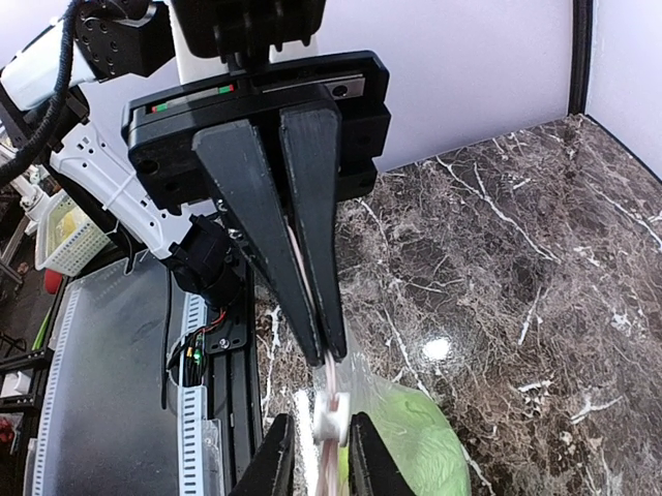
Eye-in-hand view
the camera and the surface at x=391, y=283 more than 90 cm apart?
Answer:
No.
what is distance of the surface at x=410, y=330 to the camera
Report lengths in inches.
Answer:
Approx. 16.3 in.
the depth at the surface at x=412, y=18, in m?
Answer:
Approx. 0.453 m.
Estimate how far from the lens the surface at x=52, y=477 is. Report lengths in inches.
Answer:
Approx. 15.8 in.
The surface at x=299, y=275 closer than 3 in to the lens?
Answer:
No.
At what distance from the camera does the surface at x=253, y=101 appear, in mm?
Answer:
Approx. 106 mm.
